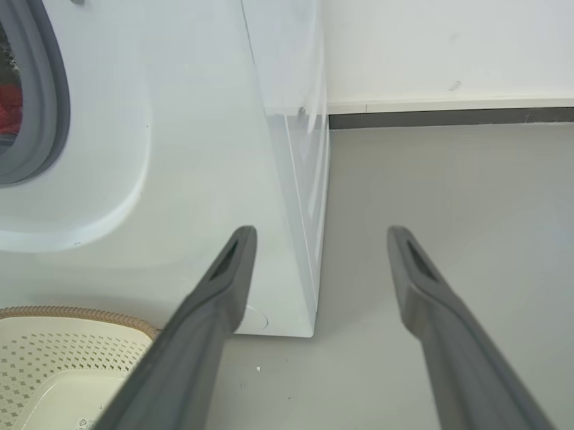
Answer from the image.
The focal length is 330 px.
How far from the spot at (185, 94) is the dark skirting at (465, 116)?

79.9 cm

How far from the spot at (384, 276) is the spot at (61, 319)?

46.9 cm

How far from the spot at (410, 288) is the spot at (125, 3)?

20.6 cm

